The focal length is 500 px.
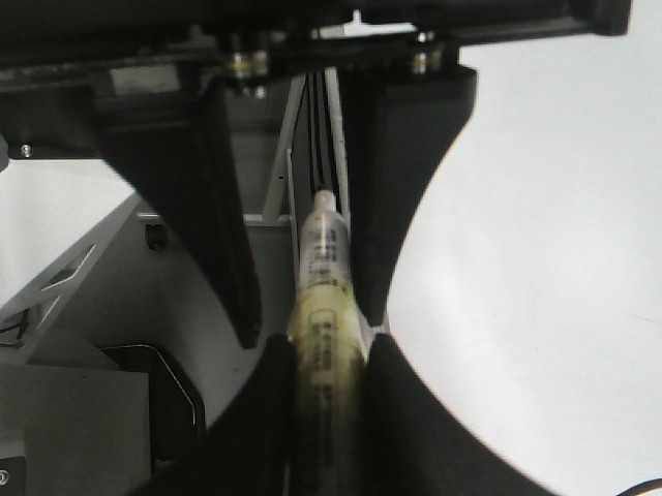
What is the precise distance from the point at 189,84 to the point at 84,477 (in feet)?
2.115

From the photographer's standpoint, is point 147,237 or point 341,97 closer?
point 341,97

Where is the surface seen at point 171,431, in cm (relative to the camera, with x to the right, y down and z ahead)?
(-30.7, 36.4, 95.5)

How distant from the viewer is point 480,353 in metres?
0.271

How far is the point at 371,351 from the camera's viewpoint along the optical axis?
0.103 m

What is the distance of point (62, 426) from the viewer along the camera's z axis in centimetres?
56.8

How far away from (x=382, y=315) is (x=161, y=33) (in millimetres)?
88

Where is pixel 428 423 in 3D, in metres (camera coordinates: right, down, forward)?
(0.014, 0.028, 0.078)

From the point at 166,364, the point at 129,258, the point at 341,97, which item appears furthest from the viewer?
the point at 129,258

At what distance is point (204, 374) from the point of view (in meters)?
1.066

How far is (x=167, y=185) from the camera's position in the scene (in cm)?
10.4

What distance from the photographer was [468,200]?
0.303 metres

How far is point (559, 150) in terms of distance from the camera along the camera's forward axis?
0.956 ft

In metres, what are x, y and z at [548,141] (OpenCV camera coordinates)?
(0.124, -0.056, 0.296)

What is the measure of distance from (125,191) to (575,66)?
0.343 meters

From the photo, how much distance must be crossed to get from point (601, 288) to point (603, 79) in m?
0.125

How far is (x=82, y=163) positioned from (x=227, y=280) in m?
0.354

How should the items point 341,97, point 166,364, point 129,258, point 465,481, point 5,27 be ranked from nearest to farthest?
point 465,481 < point 5,27 < point 341,97 < point 166,364 < point 129,258

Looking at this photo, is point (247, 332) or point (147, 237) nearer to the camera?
point (247, 332)

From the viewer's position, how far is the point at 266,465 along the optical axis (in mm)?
67

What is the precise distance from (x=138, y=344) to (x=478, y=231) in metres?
0.904

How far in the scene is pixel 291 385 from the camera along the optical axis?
0.307 ft
